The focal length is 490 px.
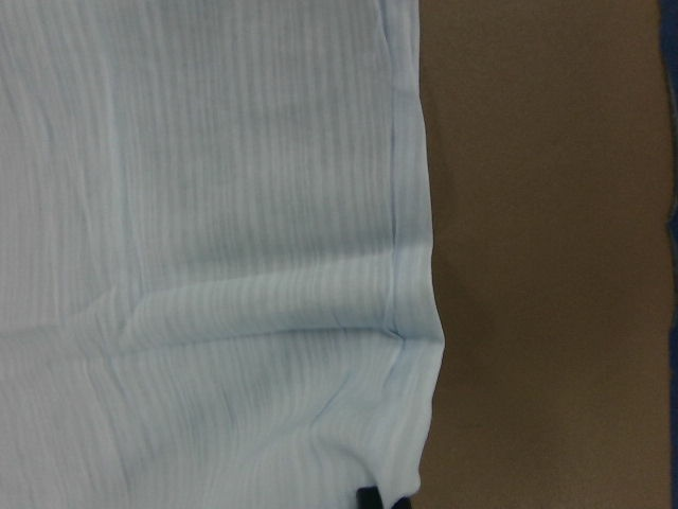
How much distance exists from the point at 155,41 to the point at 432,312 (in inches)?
6.55

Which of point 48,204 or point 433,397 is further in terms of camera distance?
point 48,204

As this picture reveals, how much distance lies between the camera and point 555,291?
19.6cm

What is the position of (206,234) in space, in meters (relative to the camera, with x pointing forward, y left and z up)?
(0.217, 0.059, 0.008)

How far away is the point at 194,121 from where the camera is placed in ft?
0.702

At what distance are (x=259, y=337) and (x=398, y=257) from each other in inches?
2.84

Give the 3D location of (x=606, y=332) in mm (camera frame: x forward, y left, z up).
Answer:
(194, -105, -32)

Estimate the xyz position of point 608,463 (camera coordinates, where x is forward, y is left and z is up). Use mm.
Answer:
(197, -108, -85)

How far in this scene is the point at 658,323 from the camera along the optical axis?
19.1 centimetres

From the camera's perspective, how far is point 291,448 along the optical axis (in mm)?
184

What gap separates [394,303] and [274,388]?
65 millimetres

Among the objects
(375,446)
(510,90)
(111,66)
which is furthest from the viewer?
(111,66)

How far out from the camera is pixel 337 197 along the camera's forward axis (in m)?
0.205

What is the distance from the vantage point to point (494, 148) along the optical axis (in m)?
0.196

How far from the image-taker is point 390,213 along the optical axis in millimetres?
205

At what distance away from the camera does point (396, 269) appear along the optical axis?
8.04 inches

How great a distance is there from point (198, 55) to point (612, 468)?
0.797 ft

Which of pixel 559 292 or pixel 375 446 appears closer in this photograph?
pixel 375 446

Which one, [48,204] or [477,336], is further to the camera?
[48,204]

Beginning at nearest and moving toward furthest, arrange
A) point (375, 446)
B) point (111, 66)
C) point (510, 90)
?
point (375, 446) → point (510, 90) → point (111, 66)

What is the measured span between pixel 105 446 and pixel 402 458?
0.156 meters

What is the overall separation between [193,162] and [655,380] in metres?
0.210

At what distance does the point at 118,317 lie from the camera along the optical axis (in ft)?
0.741
